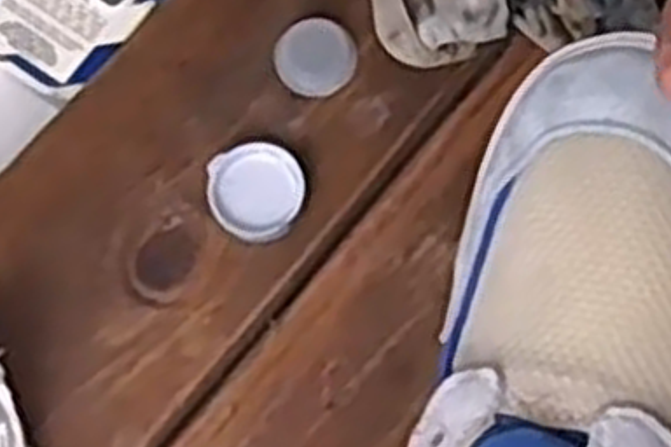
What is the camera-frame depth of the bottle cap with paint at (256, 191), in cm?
42.7
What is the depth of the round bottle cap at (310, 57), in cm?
44.7
